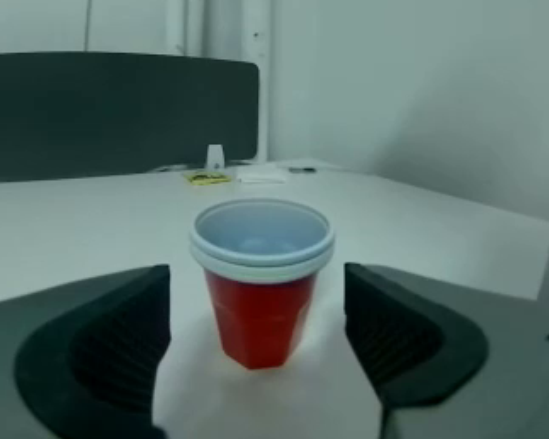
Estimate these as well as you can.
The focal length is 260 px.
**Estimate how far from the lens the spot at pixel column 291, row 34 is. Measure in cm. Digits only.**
67.2

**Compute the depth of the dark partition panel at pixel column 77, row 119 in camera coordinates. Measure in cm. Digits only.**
39.5

